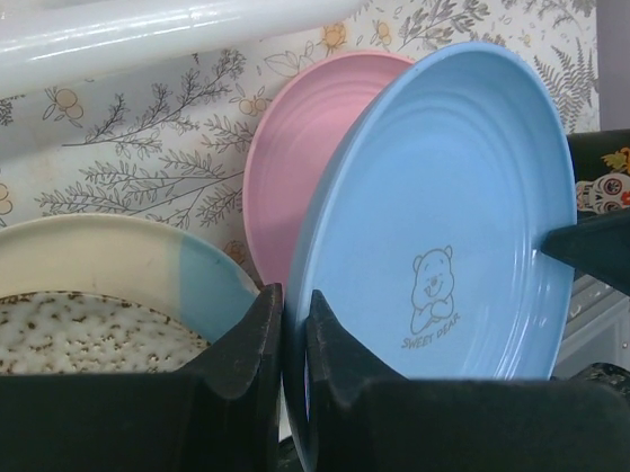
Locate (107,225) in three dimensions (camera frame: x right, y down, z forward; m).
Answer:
(-0.100, -0.005, 0.208)

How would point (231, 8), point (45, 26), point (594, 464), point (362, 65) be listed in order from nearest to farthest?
point (594, 464) → point (45, 26) → point (231, 8) → point (362, 65)

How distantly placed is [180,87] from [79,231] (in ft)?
0.365

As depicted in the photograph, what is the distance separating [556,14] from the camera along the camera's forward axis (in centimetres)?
44.2

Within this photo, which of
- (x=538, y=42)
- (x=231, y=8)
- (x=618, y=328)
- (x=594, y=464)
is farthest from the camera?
(x=618, y=328)

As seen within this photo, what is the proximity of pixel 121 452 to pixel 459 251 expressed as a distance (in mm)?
198

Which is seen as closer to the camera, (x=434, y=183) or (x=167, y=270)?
(x=434, y=183)

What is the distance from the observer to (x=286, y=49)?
297 mm

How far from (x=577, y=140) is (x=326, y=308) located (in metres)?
0.434

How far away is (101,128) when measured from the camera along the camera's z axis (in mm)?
244

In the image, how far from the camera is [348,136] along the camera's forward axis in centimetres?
13.1

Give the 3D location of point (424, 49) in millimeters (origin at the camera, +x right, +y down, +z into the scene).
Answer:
(88, -150, 360)

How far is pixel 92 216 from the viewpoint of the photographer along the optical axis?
20.3cm

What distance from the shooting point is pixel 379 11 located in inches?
13.09

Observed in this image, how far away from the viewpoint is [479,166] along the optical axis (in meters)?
0.209

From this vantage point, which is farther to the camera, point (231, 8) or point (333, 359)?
point (231, 8)

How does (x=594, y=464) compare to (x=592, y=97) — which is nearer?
(x=594, y=464)

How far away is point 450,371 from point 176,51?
183 mm

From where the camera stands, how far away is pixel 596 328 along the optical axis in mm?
563

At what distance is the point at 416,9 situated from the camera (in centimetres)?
35.1

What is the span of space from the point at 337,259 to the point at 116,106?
171 mm

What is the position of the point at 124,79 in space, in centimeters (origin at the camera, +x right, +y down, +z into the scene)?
(-10.8, -8.9, 24.7)

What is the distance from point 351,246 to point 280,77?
0.179 metres
